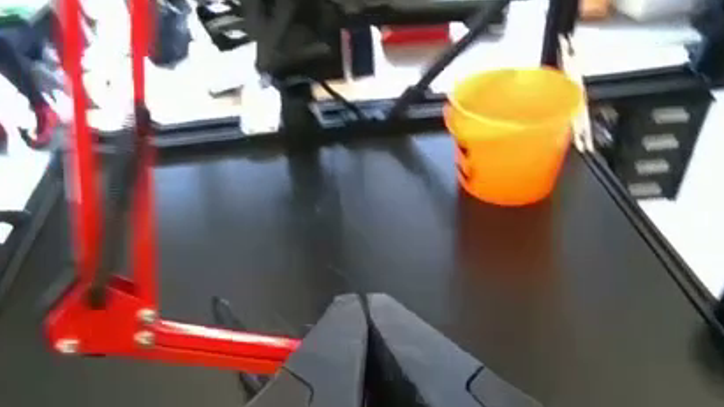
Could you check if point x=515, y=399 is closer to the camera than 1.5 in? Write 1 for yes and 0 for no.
0

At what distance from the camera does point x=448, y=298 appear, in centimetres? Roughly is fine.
That's 58 cm.

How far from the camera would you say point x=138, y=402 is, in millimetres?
Depth: 486 mm.

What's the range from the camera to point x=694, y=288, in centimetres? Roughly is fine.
The camera is 58 cm from point x=694, y=288.

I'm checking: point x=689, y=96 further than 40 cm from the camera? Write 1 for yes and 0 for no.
1

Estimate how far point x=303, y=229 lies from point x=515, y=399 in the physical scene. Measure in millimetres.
Just about 611 mm.

